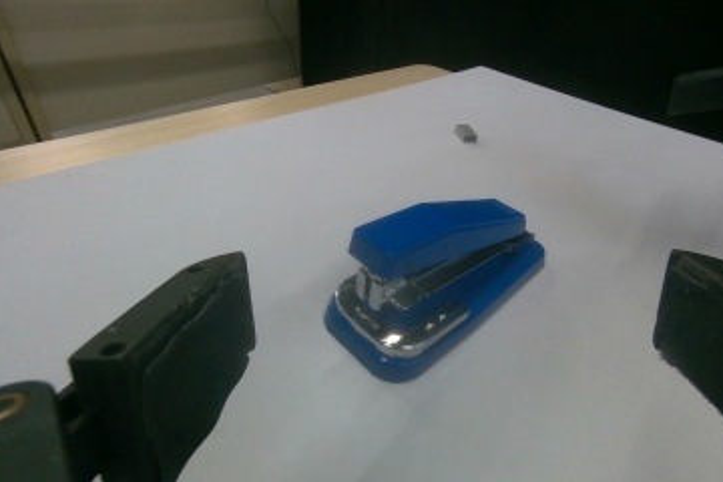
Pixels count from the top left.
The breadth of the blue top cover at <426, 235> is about 2.9 centimeters.
